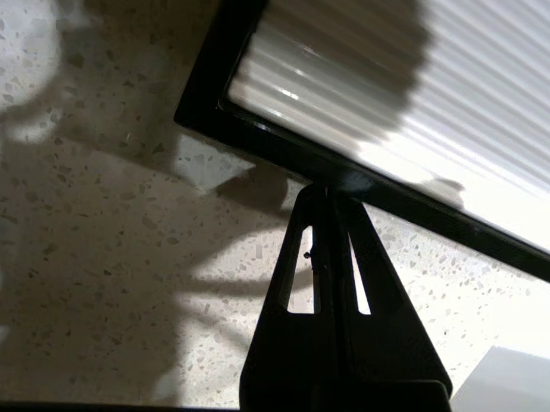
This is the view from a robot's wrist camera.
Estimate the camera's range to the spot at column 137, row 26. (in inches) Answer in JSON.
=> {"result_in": 5.4}
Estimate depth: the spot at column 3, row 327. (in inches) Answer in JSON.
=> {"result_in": 6.8}
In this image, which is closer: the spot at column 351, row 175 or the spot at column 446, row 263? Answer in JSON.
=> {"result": "spot at column 351, row 175"}
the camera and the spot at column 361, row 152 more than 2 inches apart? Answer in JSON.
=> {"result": true}
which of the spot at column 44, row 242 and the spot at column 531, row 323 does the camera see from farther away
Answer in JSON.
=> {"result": "spot at column 531, row 323"}
